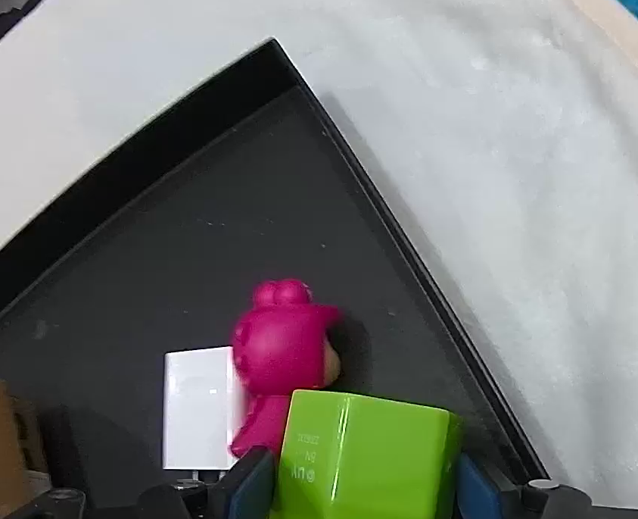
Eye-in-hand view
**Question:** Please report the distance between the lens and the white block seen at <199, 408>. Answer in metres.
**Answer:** Approximately 0.198 metres

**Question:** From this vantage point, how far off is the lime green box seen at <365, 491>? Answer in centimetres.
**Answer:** Approximately 11.9 centimetres

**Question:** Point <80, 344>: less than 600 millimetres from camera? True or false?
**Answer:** True

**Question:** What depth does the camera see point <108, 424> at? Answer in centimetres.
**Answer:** Approximately 23.4 centimetres

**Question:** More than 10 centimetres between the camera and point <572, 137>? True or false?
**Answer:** True

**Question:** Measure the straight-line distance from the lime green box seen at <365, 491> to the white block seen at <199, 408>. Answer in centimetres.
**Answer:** Approximately 9.6 centimetres

